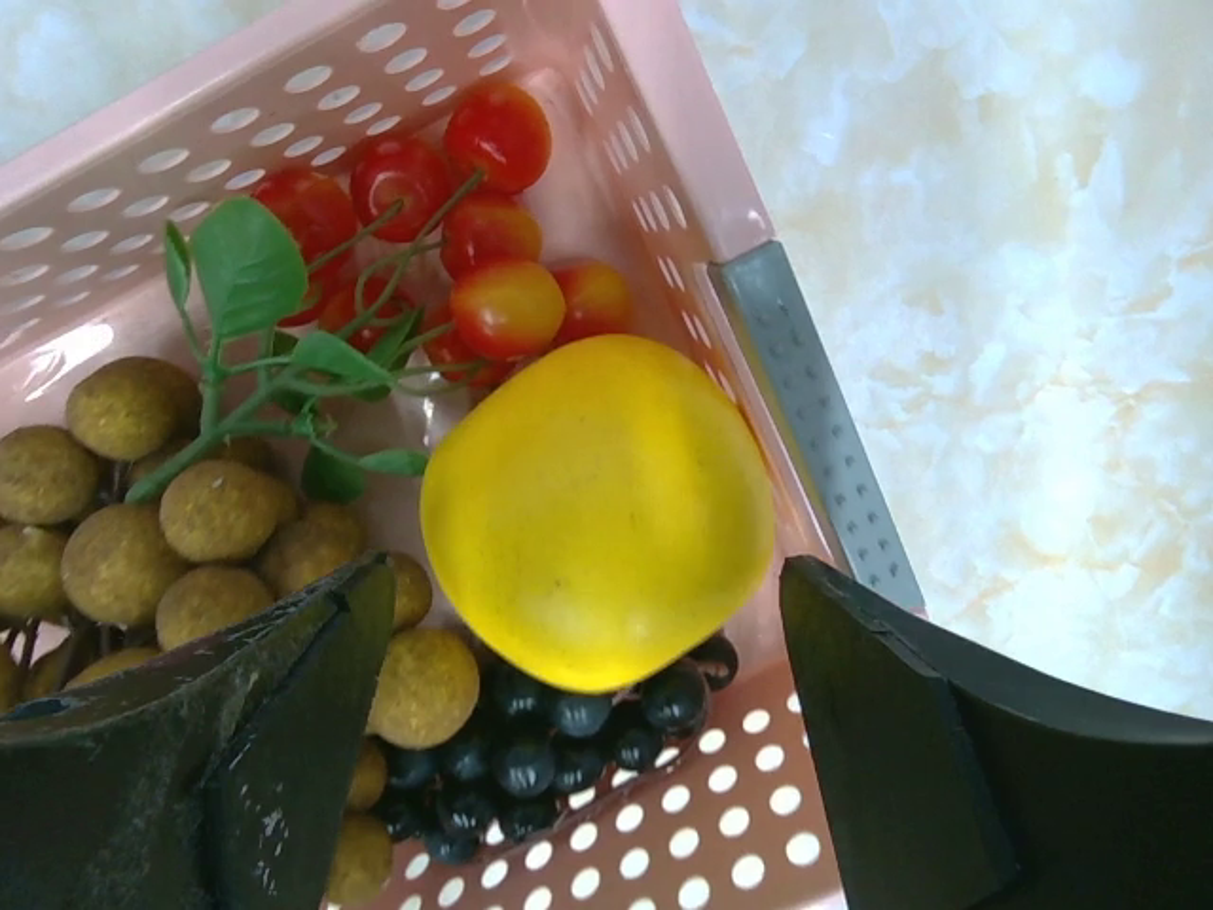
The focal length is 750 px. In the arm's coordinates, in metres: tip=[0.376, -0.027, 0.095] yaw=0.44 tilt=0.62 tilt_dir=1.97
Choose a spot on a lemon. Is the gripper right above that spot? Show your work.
Lemon: at (599, 509)
Going straight down, the gripper lands at: (587, 561)
Gap right in the picture ≈ 0.002 m
Gap up in the picture ≈ 0.012 m
Picture right, in the arm's axes = (cos(yaw), sin(yaw)) = (cos(0.44), sin(0.44)) = (0.905, 0.426)
Picture up, in the arm's axes = (-sin(yaw), cos(yaw)) = (-0.426, 0.905)
Move = gap right × picture right + gap up × picture up = 0.002 × (0.905, 0.426) + 0.012 × (-0.426, 0.905) = (-0.003, 0.012) m
Goal = tip + move = (0.376, -0.027) + (-0.003, 0.012) = (0.373, -0.015) m
Length of the move = √((-0.003)² + 0.012²) = 0.012 m
Lined up (within 0.02 m)? 0.012 < 0.02, so yes
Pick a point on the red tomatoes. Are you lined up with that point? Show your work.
Red tomatoes: at (497, 247)
Going straight down, the gripper lands at: (587, 561)
Gap right in the picture ≈ -0.022 m
Gap up in the picture ≈ 0.062 m
Picture right, in the arm's axes = (cos(yaw), sin(yaw)) = (cos(0.44), sin(0.44)) = (0.905, 0.426)
Picture up, in the arm's axes = (-sin(yaw), cos(yaw)) = (-0.426, 0.905)
Move = gap right × picture right + gap up × picture up = -0.022 × (0.905, 0.426) + 0.062 × (-0.426, 0.905) = (-0.046, 0.047) m
Goal = tip + move = (0.376, -0.027) + (-0.046, 0.047) = (0.330, 0.020) m
Length of the move = √((-0.046)² + 0.047²) = 0.066 m
Lined up (within 0.02 m)? 0.066 ≥ 0.02, so no
